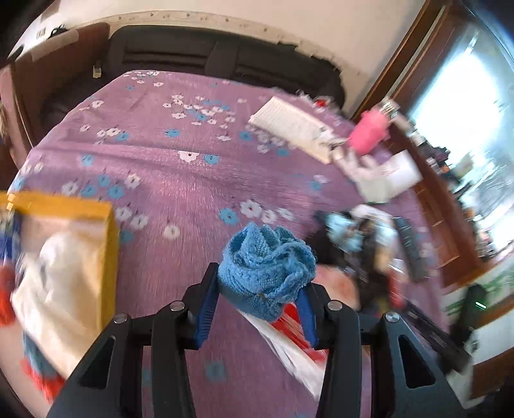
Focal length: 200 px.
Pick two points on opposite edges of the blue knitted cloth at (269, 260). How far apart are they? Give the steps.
True size ~ 5.2 cm
Edges: (233, 304), (292, 234)
Size in pixels = sqrt((292 - 233)**2 + (304 - 234)**2) = 92 px
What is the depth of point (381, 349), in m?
0.051
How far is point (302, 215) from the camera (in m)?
0.274
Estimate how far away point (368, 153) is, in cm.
47.2
